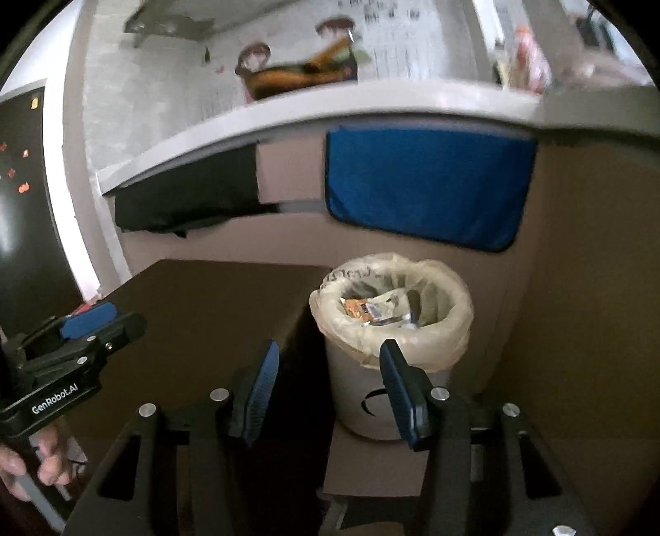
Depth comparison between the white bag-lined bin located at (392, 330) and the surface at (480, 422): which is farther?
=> the white bag-lined bin located at (392, 330)
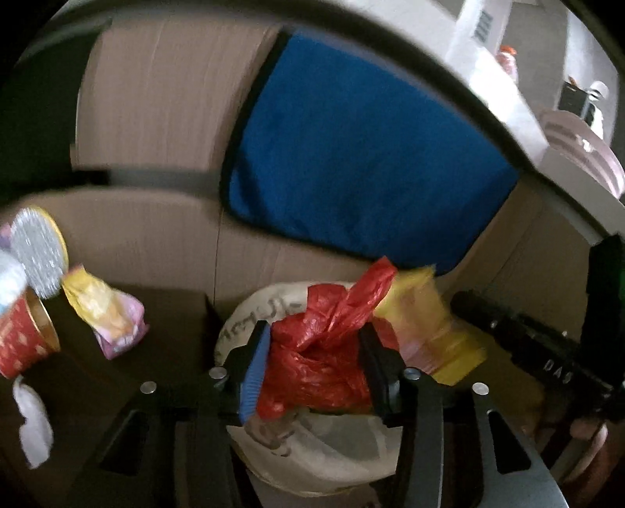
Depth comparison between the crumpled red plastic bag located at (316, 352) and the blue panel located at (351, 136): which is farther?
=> the blue panel
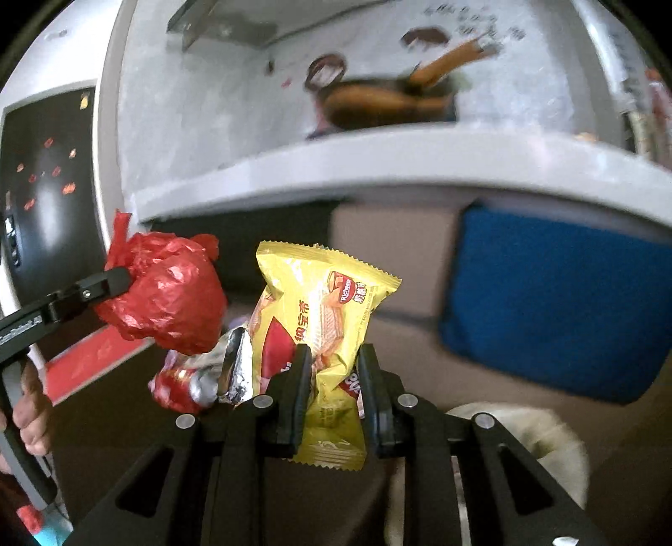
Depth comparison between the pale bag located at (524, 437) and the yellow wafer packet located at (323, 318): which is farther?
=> the pale bag
